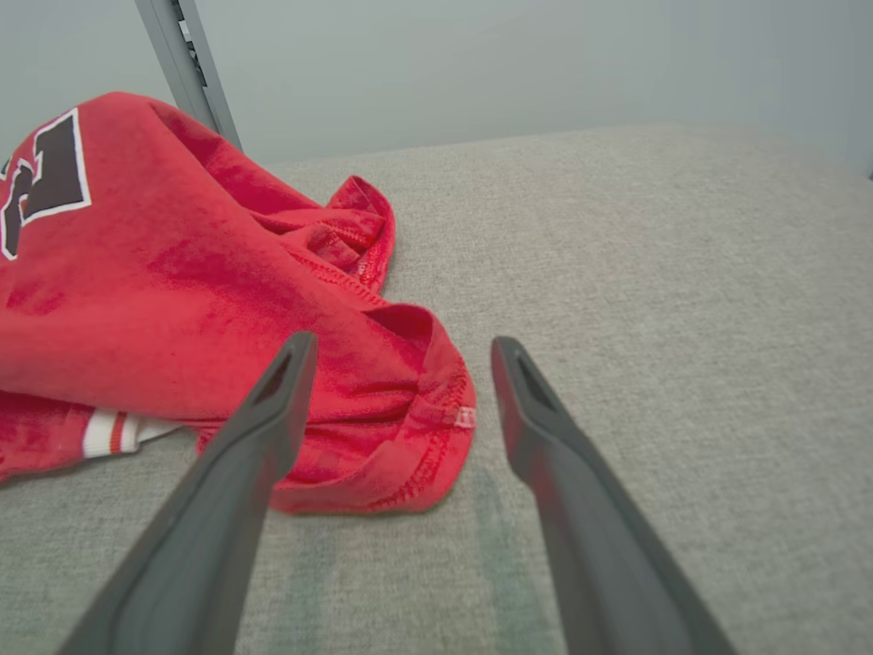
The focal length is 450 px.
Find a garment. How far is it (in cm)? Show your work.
Position in the image: (113, 289)
Edges: (139, 96), (150, 436)
Size in the image = sqrt((150 - 139)^2 + (436 - 96)^2) = 340 px
Real size: about 12.4 cm
Depth = focal length * real size / size in the image = 450 * 12.4 / 340 = 16.4 cm
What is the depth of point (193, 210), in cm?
15.2
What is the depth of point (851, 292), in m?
0.185
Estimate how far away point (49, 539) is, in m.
0.134
